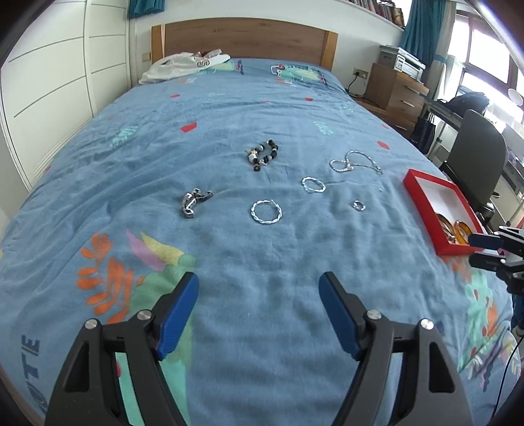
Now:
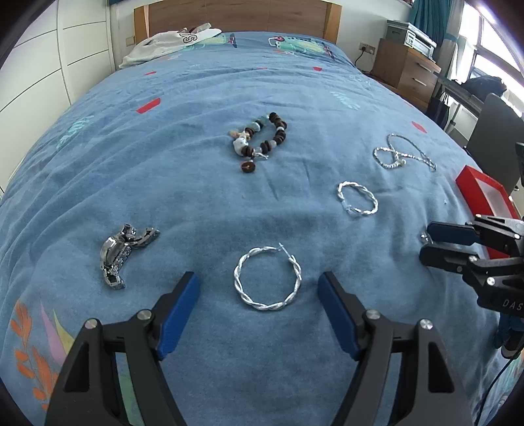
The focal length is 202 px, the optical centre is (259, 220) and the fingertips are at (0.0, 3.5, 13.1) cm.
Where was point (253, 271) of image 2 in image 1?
[259, 209]
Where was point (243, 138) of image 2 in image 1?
[254, 154]
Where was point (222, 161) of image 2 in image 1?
[243, 164]
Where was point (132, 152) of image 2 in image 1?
[189, 156]
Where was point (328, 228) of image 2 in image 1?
[295, 195]
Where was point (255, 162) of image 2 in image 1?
[260, 166]
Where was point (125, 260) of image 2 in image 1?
[194, 205]
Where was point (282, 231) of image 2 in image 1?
[272, 195]
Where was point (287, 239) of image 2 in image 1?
[274, 198]
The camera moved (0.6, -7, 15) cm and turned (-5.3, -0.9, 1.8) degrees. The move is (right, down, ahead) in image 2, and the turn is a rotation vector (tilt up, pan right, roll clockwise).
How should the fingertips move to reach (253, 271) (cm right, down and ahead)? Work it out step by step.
In image 1: (259, 209)
Lens distortion: small
Without the rotation = (259, 209) rotated by (5.3, 0.9, -1.8) degrees = (262, 190)
Disparity in y = 190 - 271 = -81 px
Pixels from centre = 190 - 220 = -30 px
Depth = (focal length * move down - pixels from centre * move ahead) / disparity = (202 * (-7) - (-30) * 15) / (-81) = (-1414 - (-450)) / (-81) = -964 / (-81) = 11.9 cm
Right of the camera = (x - centre x) * depth / focal length = (253 - 259) * 11.9 / 202 = -0.4 cm
Down from the camera = (y - centre y) * depth / focal length = (271 - 220) * 11.9 / 202 = 3.0 cm
Offset = (right, down, depth) - fingertips = (-0.4, 3.0, 11.9) - (0.0, 3.5, 13.1) = (-0.4, -0.5, -1.2) cm
Between the fingers? yes
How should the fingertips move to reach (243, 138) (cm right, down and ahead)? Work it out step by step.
In image 1: (254, 154)
Lens distortion: too large to triangulate
Estimated depth ~ 17.2 cm
Right of the camera ~ -1.4 cm
Down from the camera ~ -7.4 cm
Offset = (right, down, depth) - fingertips = (-1.4, -7.4, 17.2) - (0.0, 3.5, 13.1) = (-1.4, -10.9, 4.1) cm
Between the fingers? no
